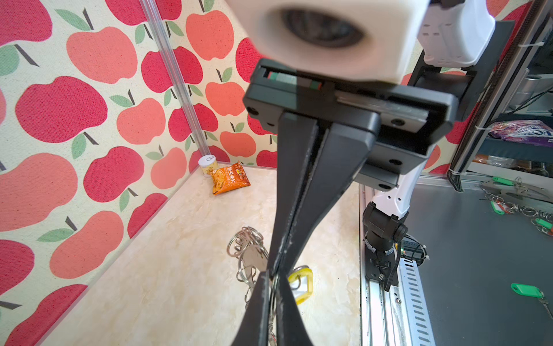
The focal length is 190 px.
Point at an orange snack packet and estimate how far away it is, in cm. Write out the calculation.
Position in the image: (229, 177)
Endpoints: (213, 182), (245, 173)
Apparent span = sqrt((245 - 213)^2 + (182 - 173)^2) = 33 px
True span ≈ 12.9 cm
Distance from the camera = focal length * true span / apparent span = 190 * 12.9 / 33 = 74.3 cm
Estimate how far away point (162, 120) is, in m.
0.773
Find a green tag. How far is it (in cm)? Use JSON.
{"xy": [498, 179], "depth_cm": 63.2}
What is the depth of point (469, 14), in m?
0.216
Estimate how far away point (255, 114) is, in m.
0.117
